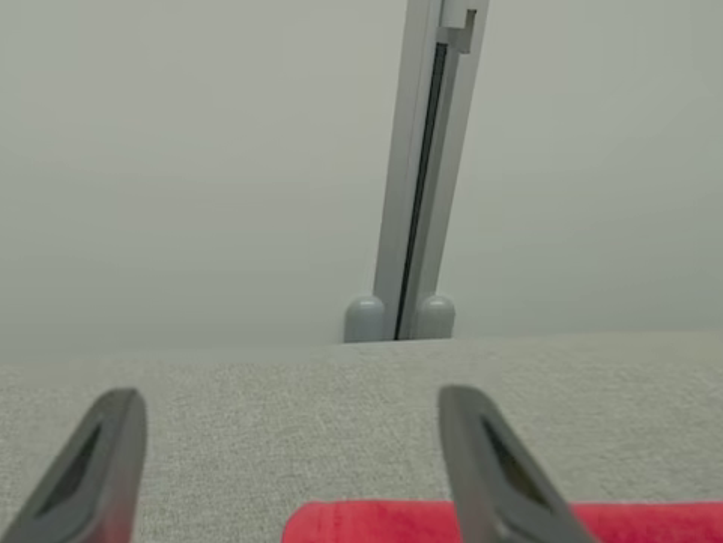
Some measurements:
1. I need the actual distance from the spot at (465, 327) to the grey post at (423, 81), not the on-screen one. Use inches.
10.1
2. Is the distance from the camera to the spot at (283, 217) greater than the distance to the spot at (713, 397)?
Yes.
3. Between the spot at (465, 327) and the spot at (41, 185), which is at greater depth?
spot at (465, 327)
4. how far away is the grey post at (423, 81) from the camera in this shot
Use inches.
26.5
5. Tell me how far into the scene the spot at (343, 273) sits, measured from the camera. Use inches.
28.7
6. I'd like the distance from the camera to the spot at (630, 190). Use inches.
29.9
